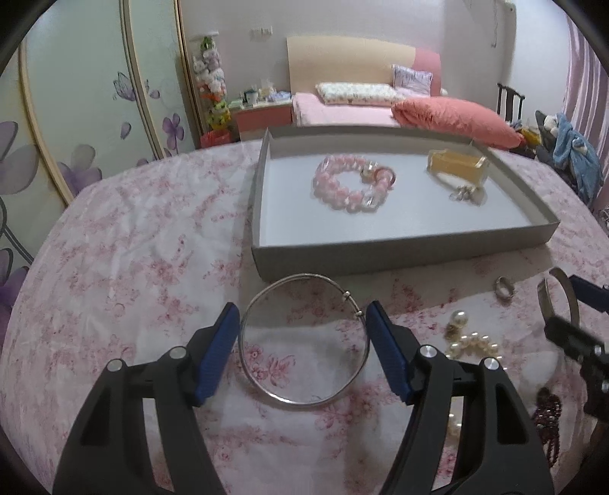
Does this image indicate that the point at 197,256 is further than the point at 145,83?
No

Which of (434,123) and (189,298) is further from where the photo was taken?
(434,123)

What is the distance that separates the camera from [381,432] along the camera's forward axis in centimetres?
9.0

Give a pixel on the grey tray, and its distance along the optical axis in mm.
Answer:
(403, 249), 140 mm

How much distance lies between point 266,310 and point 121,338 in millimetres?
117

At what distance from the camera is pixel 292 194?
0.22 metres

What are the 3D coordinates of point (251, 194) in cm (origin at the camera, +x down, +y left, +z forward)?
(-5.5, 5.4, 23.0)

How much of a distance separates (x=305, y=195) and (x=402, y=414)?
196 mm

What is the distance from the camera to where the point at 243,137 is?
5.607 ft

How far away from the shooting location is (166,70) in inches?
43.24

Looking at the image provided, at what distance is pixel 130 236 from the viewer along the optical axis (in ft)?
0.66

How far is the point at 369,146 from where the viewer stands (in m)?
0.28

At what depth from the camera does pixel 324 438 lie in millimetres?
91

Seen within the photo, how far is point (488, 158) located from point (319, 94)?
5.900ft

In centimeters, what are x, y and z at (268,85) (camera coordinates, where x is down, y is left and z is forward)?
(-141.5, 30.7, 166.6)

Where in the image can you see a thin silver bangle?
[304,341]

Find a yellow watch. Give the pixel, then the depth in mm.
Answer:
(456, 166), 219 mm

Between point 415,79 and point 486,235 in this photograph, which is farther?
point 415,79

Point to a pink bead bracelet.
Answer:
(351, 183)

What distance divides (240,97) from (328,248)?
2.11 meters

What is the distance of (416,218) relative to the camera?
0.641 feet
